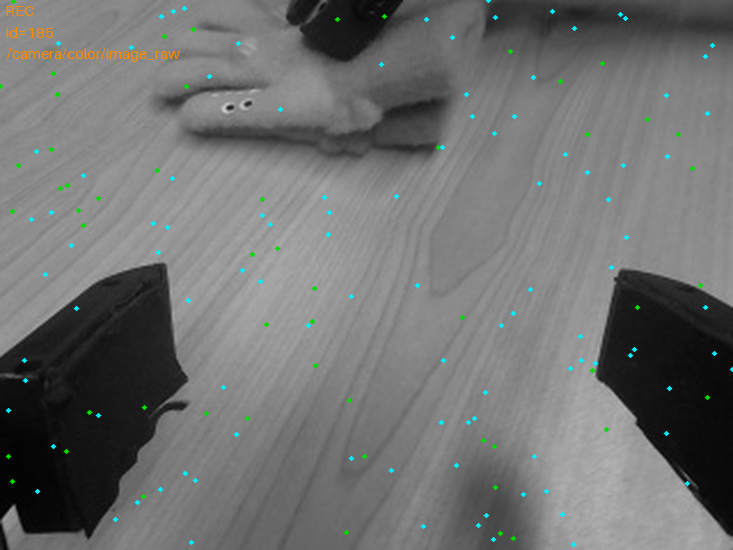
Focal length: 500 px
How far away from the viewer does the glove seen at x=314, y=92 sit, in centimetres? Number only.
18.0
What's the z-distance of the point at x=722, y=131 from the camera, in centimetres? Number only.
20.2
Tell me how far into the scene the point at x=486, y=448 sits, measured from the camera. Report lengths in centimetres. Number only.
12.2
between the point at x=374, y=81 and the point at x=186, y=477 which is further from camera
point at x=374, y=81
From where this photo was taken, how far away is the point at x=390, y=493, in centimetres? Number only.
11.4
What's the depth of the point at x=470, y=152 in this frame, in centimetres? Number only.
19.1
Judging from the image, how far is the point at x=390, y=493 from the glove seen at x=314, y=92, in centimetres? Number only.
13.6
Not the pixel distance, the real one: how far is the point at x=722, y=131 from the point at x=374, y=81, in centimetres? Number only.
14.1
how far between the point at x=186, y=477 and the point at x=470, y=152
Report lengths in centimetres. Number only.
14.6
